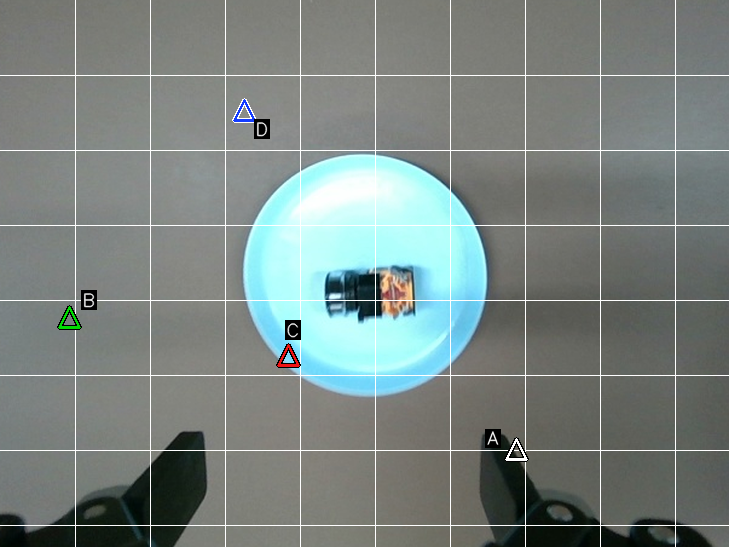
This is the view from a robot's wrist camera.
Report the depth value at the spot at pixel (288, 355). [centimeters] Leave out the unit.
38.0
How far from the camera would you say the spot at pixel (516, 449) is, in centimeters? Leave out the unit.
38.3
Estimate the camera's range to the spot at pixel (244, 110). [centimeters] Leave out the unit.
36.1
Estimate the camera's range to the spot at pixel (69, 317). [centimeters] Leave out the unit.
41.6
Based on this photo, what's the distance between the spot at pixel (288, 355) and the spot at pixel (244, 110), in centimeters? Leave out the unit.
19.4
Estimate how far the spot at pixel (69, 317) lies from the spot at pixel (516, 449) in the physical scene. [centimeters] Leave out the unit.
40.4
